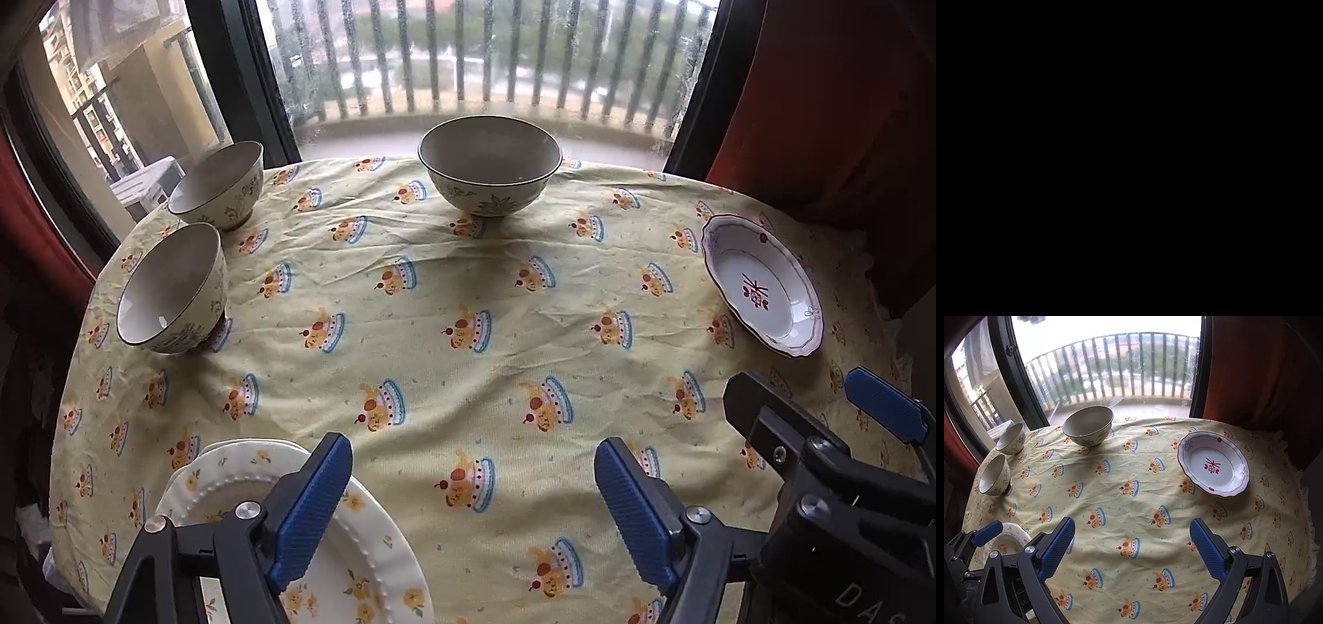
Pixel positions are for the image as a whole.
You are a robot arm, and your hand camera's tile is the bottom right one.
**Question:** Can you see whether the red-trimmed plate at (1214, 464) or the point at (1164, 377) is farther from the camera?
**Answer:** the point at (1164, 377)

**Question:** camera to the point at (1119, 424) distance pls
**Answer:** 15.5 in

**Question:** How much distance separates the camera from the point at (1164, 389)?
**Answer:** 19.5 in

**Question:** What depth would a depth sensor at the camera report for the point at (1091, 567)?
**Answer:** 8.2 in

